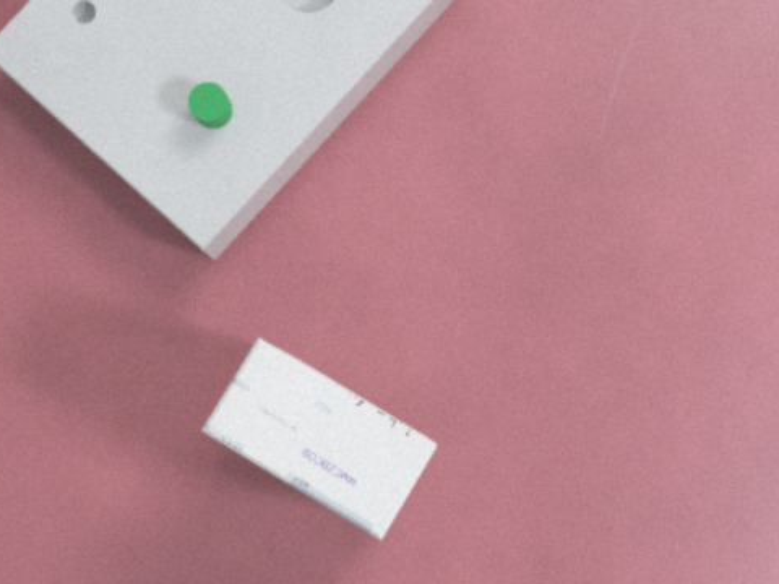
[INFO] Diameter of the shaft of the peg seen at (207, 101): 0.9 centimeters
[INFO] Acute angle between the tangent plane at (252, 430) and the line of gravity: 90 degrees
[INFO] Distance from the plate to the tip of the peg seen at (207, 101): 0.9 centimeters
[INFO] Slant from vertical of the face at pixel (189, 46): 90 degrees
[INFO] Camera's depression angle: 84 degrees
